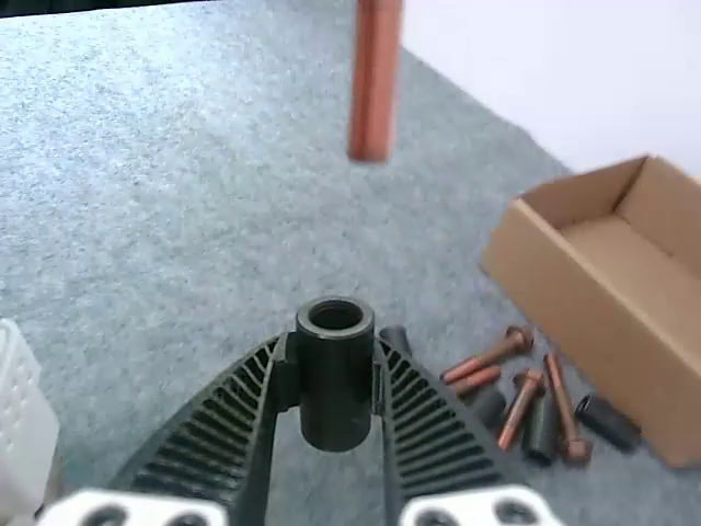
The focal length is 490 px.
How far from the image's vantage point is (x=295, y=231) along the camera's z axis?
1.249 ft

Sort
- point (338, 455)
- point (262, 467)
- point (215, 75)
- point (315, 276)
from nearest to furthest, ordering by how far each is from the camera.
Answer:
point (262, 467) < point (338, 455) < point (315, 276) < point (215, 75)

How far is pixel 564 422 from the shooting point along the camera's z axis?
11.95 inches

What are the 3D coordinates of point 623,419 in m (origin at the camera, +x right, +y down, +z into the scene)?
(0.162, 0.096, 0.306)

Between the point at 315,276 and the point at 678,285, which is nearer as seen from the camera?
the point at 315,276

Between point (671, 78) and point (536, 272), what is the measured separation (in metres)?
0.232

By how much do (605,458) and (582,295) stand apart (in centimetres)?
10.1

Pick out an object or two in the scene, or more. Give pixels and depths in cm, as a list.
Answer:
- short black cylindrical sleeve (335, 384): 12.4 cm

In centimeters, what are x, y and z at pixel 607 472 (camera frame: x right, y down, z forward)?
(14.8, 12.6, 29.8)

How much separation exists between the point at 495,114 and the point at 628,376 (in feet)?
1.154

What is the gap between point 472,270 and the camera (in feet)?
1.281

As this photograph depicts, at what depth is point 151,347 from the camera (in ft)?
0.965

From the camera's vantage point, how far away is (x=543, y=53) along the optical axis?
1.664ft

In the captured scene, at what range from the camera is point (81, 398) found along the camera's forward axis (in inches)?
10.51

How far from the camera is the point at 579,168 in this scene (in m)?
0.517

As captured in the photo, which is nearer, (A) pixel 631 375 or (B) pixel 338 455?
(B) pixel 338 455

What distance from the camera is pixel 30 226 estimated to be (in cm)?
33.6

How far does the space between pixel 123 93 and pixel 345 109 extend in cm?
21.1
